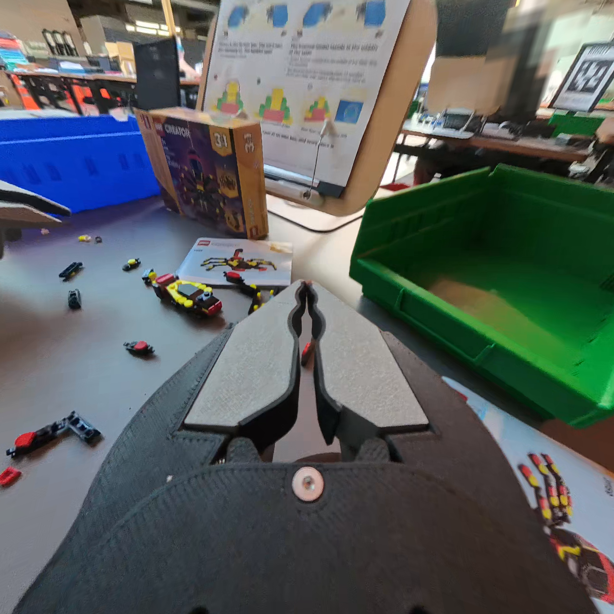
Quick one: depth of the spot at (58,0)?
4.59 m.
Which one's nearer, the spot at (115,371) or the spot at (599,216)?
The spot at (115,371).
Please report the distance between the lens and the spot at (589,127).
1.24 m.
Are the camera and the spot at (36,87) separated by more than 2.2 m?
Yes.
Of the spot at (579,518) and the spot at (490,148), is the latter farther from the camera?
Yes.
